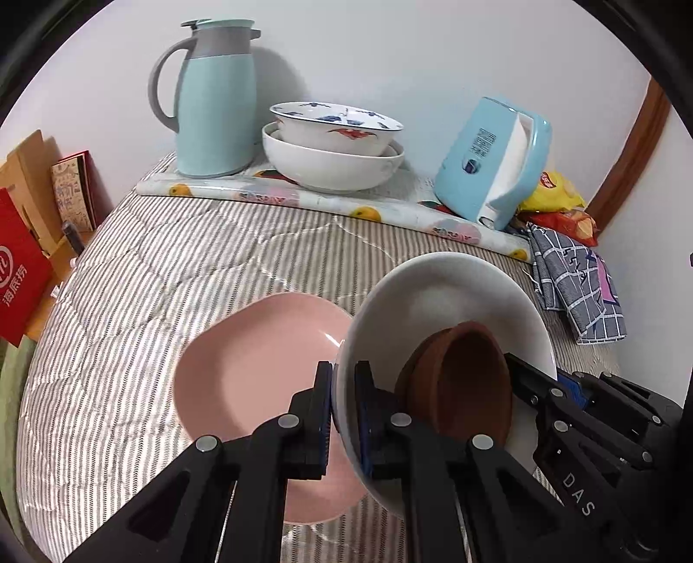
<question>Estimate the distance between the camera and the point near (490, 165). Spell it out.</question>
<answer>Twenty-nine centimetres.</answer>
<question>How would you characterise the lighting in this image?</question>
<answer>The scene is evenly and brightly lit.</answer>
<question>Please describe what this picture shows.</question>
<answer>A black gripper holds a white bowl with a brown bowl inside it above a striped quilted cloth, with a pink plate, further bowls, a mint jug and a light blue kettle nearby.</answer>
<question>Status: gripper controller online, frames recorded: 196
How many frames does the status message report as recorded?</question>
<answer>The status message reports 196 frames recorded.</answer>
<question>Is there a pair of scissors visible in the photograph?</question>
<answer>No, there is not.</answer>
